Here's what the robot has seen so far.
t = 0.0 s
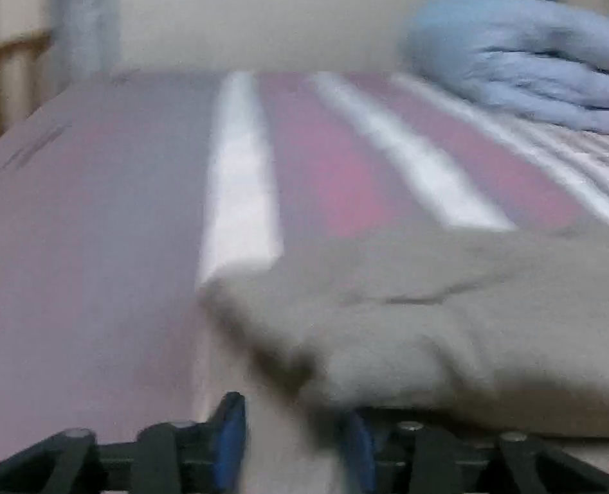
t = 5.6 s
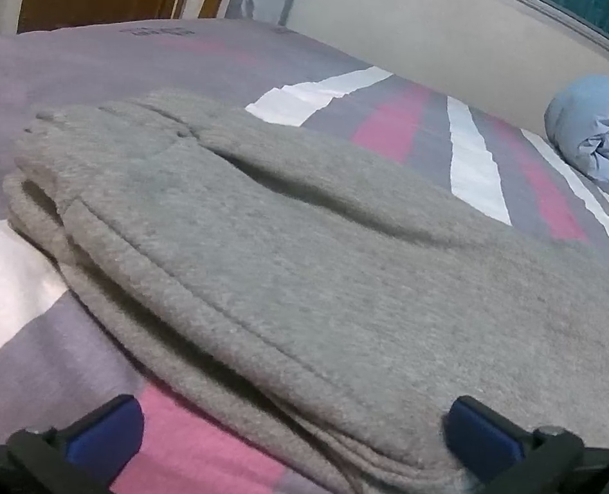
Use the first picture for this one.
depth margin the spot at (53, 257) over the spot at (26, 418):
0.128 metres
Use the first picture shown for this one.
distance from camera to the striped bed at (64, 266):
0.304 metres
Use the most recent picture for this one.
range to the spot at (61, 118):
0.173 metres
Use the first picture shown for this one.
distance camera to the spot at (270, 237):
0.360 metres
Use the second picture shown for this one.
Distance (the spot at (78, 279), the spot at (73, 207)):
0.025 metres
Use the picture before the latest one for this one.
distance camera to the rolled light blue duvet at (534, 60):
0.844 metres
